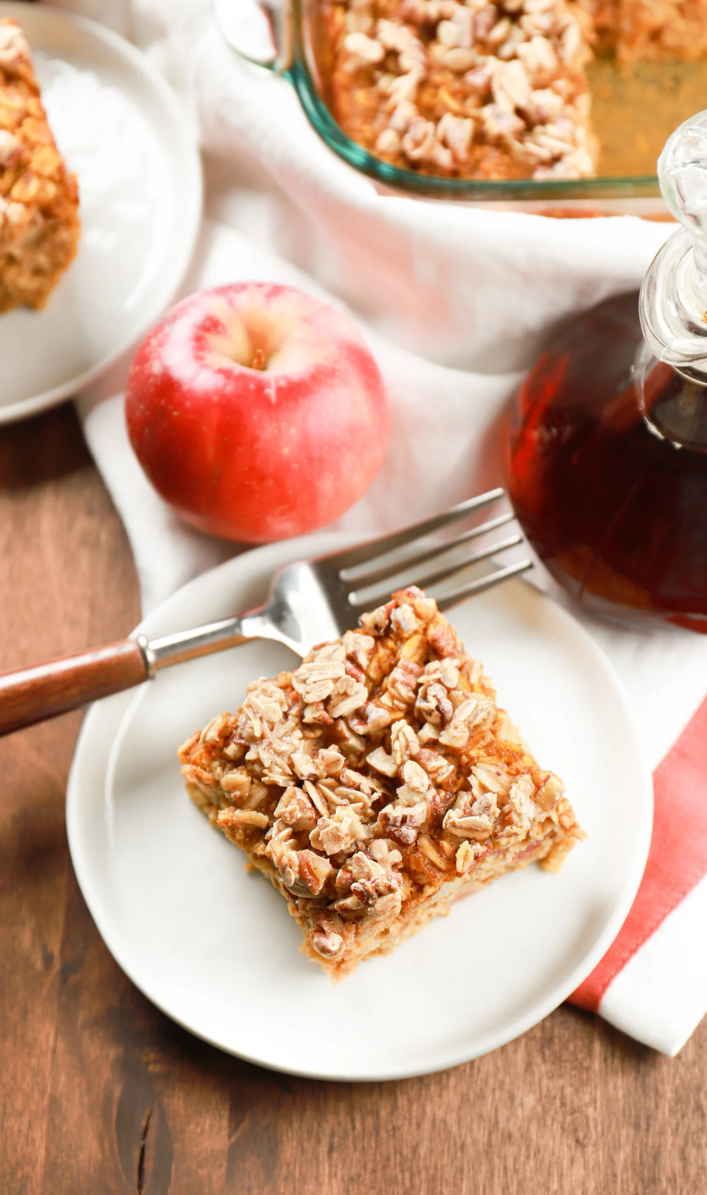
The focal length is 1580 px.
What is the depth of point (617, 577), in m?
0.447
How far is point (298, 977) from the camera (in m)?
0.437
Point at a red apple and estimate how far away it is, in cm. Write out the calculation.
Location: (257, 411)
Edges: (150, 332), (364, 490)
Size in the image = √((364 − 150)² + (490 − 332)²) = 266 px
Physical size ≈ 7.7 cm
Depth = focal length × physical size ÷ size in the image = 1580 × 7.7 ÷ 266 = 45.7 cm
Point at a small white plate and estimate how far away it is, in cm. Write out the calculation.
Location: (253, 931)
Edges: (77, 869), (645, 840)
Size in the image = √((645 − 77)² + (869 − 840)²) = 569 px
Physical size ≈ 15.9 cm
Depth = focal length × physical size ÷ size in the image = 1580 × 15.9 ÷ 569 = 44.2 cm
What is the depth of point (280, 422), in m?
0.451
